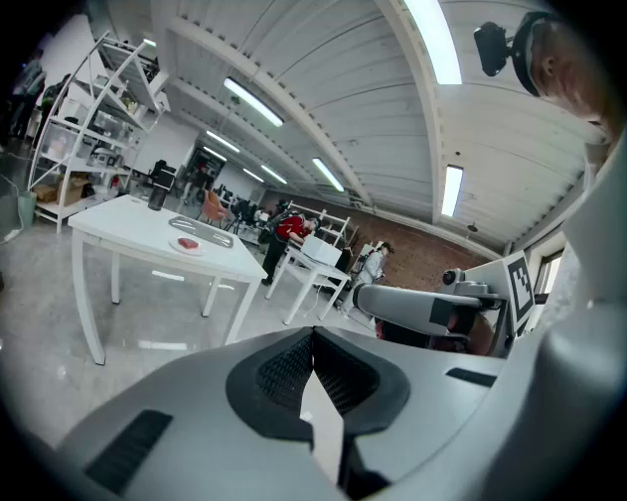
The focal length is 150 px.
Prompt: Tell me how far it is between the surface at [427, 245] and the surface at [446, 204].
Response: about 1.60 meters

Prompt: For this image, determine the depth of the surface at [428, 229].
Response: about 3.04 meters

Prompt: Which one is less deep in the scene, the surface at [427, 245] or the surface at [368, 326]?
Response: the surface at [368, 326]

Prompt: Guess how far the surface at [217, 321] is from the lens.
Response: about 1.09 meters

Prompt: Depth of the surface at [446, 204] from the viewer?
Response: about 1.85 meters

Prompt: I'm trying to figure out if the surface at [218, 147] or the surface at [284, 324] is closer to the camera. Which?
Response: the surface at [284, 324]

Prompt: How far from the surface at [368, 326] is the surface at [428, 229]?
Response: about 2.62 meters

